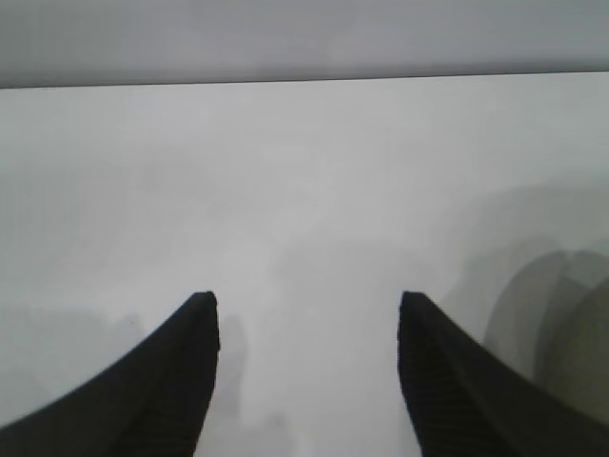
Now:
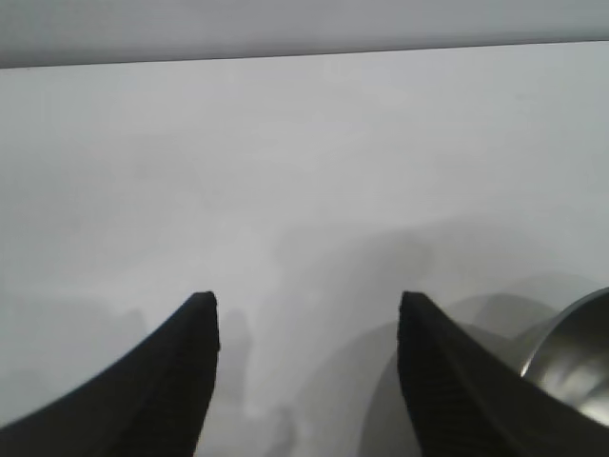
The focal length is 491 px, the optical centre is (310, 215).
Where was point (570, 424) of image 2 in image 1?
on the gripper
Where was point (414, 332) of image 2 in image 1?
on the gripper
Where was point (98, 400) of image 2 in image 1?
on the gripper
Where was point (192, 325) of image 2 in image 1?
on the gripper
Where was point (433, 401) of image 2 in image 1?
on the gripper
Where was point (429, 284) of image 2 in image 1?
hidden
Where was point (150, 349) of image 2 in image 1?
on the gripper
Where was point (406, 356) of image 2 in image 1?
on the gripper
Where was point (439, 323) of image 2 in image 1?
on the gripper
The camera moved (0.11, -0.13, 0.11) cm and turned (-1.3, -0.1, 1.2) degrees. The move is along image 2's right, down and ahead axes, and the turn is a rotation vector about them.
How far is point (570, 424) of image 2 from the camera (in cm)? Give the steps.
In image 1: it moves with the camera, so can't triangulate
Estimated depth ≈ 7.0 cm
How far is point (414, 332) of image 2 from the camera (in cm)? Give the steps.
In image 1: it moves with the camera, so can't triangulate
Estimated depth ≈ 10.9 cm
